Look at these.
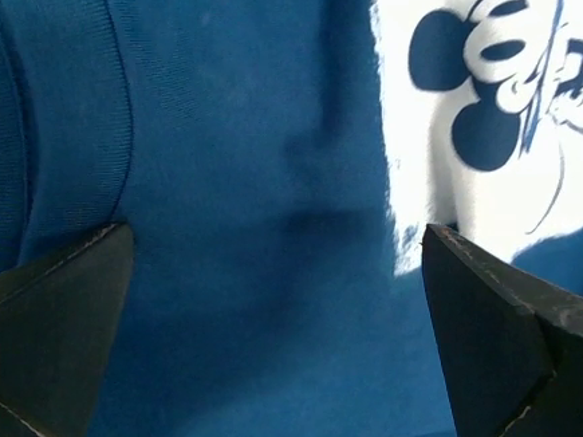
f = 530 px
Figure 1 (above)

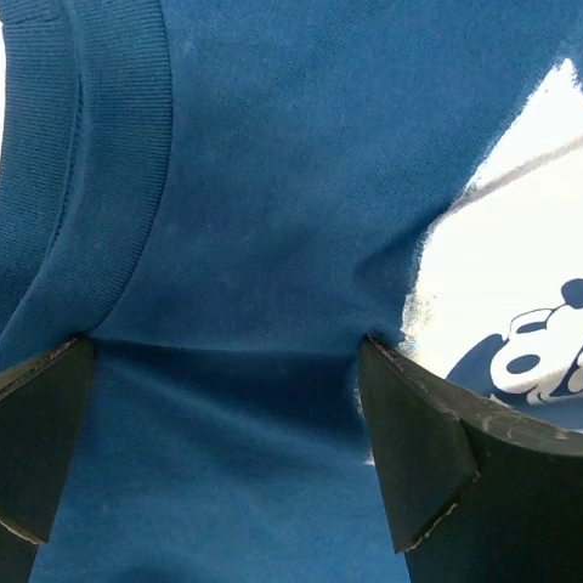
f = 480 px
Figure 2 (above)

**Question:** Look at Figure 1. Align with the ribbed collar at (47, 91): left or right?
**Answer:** left

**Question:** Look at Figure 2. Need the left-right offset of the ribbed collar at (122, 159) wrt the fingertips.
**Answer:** 2.5 cm left

